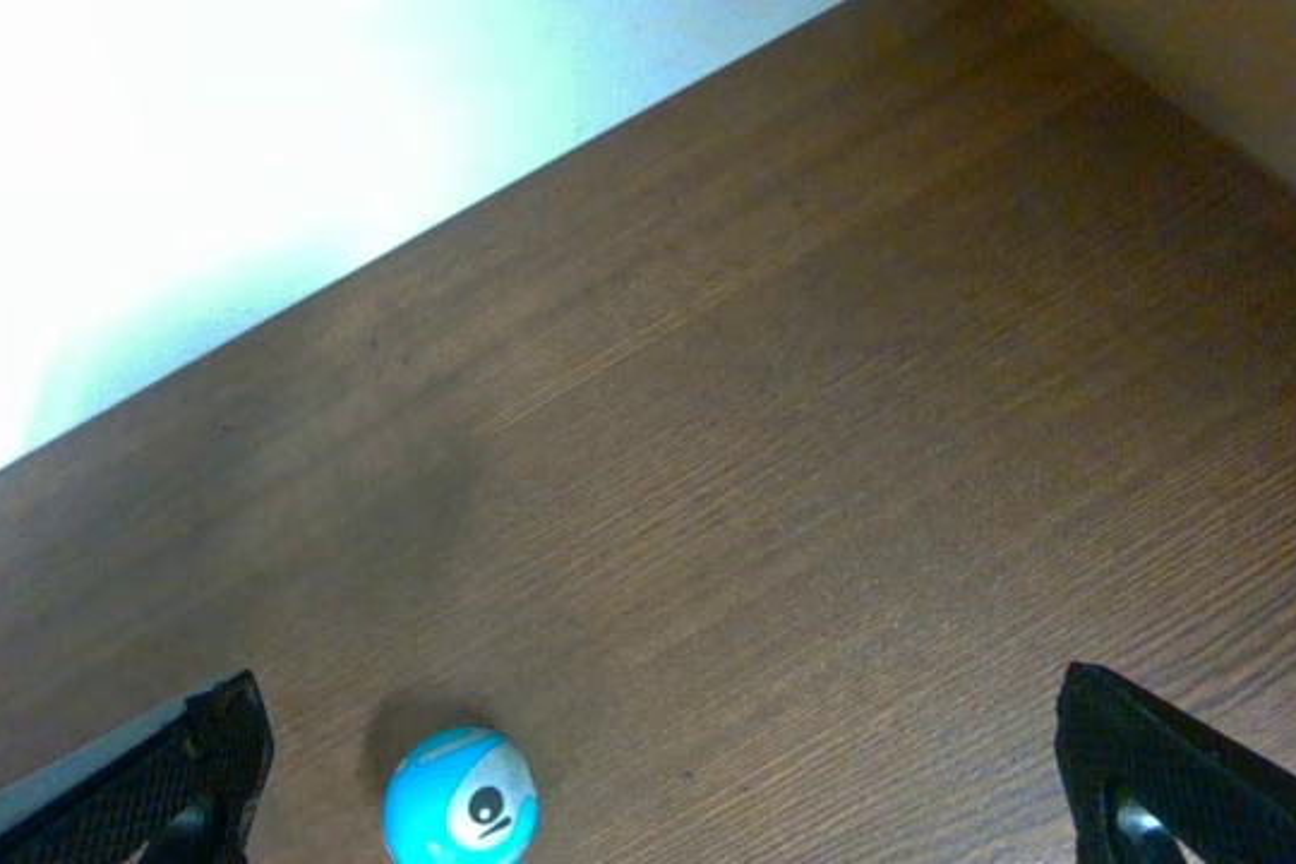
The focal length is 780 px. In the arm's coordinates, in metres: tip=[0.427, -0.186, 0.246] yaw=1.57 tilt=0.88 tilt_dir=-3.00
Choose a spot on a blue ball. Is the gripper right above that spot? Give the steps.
Blue ball: pixel (457, 805)
Where the gripper would land: (741, 770)
Error right in the image ≈ -0.100 m
Error up in the image ≈ -0.014 m
Image right, in the arm's axes = (cos(yaw), sin(yaw)) = (cos(1.57), sin(1.57)) = (0.001, 1.000)
Image up, in the arm's axes = (-sin(yaw), cos(yaw)) = (-1.000, 0.001)
Move = error right * image right + error up * image up = -0.100 * (0.001, 1.000) + (-0.014) * (-1.000, 0.001) = (0.014, -0.100) m
Goal = tip + move = (0.427, -0.186) + (0.014, -0.100) = (0.441, -0.286) m
Distance to move = sqrt(0.014^2 + (-0.100)^2) = 0.101 m
Lined up (within 0.02 m)? 0.101 >= 0.02, so no
